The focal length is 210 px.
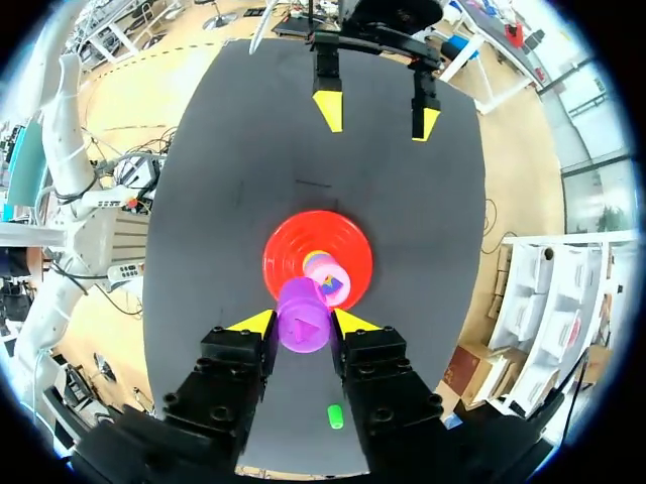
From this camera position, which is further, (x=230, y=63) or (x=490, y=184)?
(x=490, y=184)

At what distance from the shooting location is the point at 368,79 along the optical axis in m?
0.344

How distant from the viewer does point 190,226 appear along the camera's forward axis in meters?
0.332

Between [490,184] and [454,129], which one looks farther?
[490,184]

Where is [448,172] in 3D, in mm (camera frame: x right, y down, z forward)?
(272, -124, 347)

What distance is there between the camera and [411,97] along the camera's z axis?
34.6cm

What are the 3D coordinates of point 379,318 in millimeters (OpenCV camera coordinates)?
(119, 145, 342)

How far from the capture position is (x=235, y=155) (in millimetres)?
336

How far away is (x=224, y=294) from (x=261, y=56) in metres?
0.495

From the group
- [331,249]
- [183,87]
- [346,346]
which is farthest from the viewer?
[183,87]

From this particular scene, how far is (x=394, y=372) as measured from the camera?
66mm

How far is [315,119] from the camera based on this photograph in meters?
0.341

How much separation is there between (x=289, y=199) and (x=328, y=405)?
0.418 metres

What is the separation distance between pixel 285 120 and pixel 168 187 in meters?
0.251

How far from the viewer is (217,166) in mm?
335

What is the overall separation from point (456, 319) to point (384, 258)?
0.225 meters

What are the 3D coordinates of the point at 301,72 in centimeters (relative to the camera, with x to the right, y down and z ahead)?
(-2.0, -33.2, 34.0)

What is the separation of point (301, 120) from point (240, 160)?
12.8 cm

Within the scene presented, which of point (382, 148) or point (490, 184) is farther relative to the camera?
point (490, 184)

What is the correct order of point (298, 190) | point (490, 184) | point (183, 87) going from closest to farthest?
1. point (298, 190)
2. point (183, 87)
3. point (490, 184)

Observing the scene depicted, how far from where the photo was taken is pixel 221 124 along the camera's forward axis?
1.100ft

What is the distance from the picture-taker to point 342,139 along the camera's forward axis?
34.3 cm
